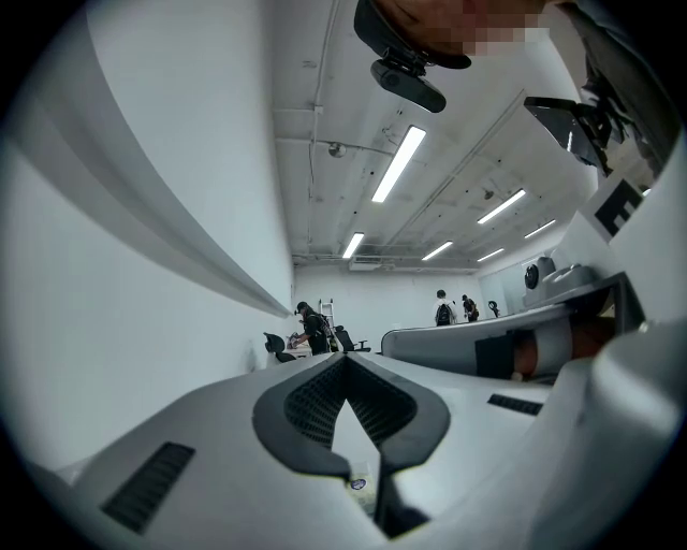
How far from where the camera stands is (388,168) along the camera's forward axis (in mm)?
1806

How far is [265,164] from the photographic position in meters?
1.35

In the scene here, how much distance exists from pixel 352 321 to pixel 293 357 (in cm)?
405.7

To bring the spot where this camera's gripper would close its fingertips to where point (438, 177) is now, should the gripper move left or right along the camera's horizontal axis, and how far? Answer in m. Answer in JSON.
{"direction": "right", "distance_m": 1.823}

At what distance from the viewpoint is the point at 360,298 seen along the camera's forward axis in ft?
18.04

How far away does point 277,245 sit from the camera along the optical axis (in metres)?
2.30

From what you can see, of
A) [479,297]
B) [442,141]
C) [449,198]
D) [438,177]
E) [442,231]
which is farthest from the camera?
[479,297]

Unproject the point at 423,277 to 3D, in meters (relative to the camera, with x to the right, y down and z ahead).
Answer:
(3.231, 0.090, 6.210)

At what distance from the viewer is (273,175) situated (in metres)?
1.74

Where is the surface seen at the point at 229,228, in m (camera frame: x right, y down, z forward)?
(-0.625, -0.257, 0.752)

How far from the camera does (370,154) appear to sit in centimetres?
208.2

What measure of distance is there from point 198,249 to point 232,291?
0.54 meters

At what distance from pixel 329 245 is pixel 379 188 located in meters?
2.72

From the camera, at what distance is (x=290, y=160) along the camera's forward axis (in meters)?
1.86

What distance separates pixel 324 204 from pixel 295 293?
10.352 ft

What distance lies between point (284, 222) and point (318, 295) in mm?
2780

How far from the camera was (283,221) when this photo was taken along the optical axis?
289.8 centimetres

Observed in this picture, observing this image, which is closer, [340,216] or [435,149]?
[435,149]

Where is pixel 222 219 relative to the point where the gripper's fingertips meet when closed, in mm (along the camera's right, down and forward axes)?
(-617, -334, 566)

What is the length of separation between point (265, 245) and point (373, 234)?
3363mm

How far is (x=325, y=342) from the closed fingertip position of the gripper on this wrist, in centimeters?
263.5

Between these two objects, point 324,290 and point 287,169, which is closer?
point 287,169

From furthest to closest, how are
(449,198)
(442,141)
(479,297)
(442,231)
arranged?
(479,297)
(442,231)
(449,198)
(442,141)

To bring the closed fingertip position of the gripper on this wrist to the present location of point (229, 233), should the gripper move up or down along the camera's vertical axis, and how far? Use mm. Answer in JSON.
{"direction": "up", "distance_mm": 281}

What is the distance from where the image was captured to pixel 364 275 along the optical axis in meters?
5.79

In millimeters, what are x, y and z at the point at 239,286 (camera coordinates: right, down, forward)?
(-907, 94, 1264)

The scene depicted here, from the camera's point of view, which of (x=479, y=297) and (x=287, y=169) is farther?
(x=479, y=297)
